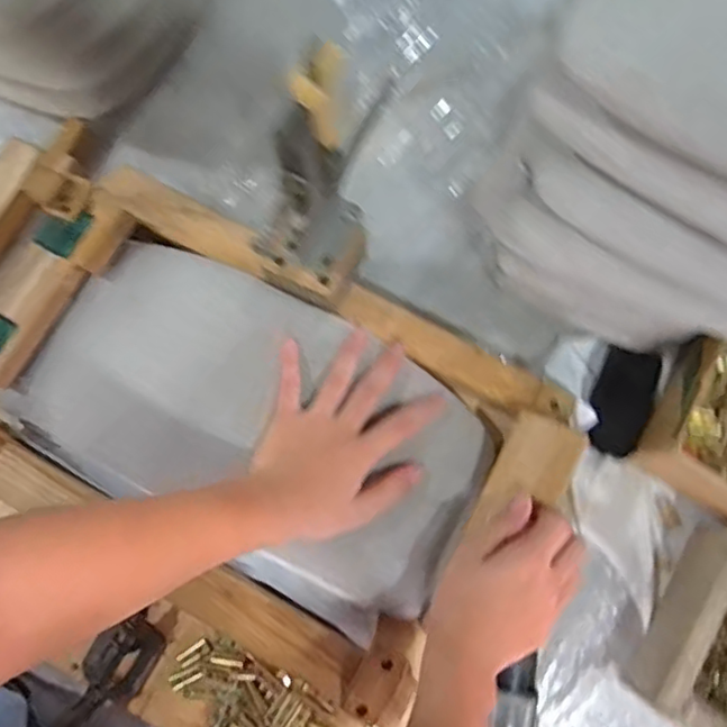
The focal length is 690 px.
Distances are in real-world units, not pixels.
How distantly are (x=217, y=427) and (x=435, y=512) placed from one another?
20.1 cm

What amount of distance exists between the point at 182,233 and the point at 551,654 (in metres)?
0.511

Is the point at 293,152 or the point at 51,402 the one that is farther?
the point at 51,402

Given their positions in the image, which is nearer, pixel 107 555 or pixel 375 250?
pixel 107 555

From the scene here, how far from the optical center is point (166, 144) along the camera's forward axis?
72.6 cm

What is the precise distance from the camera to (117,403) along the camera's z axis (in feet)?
2.000

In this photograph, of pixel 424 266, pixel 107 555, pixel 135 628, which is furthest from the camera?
pixel 424 266

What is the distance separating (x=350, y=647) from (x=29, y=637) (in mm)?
300

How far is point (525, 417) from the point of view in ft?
1.869

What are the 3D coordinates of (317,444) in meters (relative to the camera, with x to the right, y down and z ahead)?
(-0.037, 0.065, 0.554)

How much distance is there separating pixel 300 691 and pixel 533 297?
0.401m

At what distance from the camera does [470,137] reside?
72.2 cm

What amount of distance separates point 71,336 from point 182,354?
10.6cm

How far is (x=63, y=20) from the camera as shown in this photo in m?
0.576

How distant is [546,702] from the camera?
61.1cm

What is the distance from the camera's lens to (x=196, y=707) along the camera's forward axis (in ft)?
1.952

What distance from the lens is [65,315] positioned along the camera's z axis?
2.023ft

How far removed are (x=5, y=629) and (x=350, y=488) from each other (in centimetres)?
27.1

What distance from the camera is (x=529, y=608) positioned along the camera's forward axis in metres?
0.500

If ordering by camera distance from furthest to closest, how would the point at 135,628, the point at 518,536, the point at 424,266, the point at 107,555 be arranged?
the point at 424,266 > the point at 135,628 > the point at 518,536 > the point at 107,555

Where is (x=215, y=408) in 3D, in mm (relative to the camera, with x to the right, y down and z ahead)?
(-129, 39, 594)

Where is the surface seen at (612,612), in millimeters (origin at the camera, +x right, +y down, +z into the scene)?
(225, 225, 624)
